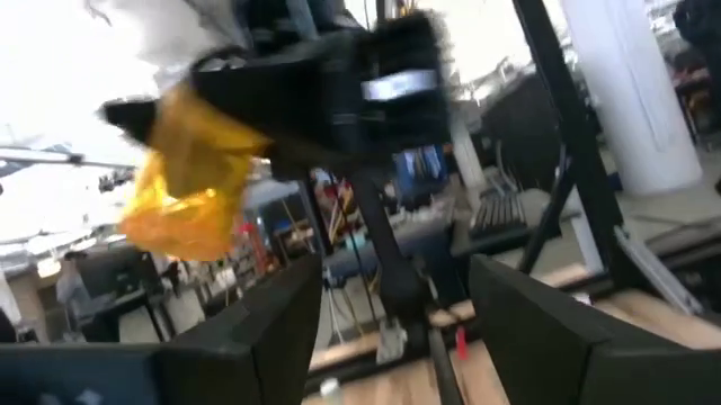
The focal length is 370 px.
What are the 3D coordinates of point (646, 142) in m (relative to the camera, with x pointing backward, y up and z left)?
(-3.331, 0.593, -2.609)

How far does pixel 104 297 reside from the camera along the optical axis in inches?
139.05

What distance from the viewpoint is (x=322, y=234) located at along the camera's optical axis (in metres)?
1.22

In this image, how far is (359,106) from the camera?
0.594 feet

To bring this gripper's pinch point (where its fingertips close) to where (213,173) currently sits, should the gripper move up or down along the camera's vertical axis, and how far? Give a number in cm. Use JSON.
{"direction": "up", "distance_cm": 3.2}

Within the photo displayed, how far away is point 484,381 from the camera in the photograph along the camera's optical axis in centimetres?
49.4

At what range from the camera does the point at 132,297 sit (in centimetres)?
365.0

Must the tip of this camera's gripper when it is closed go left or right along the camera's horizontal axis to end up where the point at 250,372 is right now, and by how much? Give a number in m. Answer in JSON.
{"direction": "left", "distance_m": 0.028}

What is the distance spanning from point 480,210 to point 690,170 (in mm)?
3313

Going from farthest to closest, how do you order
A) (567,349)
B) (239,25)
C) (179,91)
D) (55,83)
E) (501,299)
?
(55,83), (239,25), (179,91), (501,299), (567,349)

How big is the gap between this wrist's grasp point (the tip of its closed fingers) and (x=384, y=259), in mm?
518

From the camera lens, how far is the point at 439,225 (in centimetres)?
103.7

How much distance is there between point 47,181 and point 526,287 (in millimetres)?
5412

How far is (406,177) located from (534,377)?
3.247 ft

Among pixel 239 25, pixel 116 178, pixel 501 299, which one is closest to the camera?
pixel 501 299

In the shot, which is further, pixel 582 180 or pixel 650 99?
pixel 650 99

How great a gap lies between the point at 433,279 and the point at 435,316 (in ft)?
1.08

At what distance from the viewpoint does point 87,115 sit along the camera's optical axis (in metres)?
3.51

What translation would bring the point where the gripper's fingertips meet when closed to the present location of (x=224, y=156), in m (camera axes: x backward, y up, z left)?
(-0.039, 0.039, 0.067)

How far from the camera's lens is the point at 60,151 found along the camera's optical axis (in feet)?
10.72

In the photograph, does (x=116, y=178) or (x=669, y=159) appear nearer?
(x=669, y=159)

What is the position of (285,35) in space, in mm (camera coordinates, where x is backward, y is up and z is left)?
(-217, 102, 47)

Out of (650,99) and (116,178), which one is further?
(116,178)

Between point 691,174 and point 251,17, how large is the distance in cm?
432.5

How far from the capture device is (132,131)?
0.508ft

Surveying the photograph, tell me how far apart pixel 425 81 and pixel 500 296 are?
0.12 meters

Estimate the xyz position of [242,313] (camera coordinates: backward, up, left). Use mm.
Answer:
(-68, -20, 23)
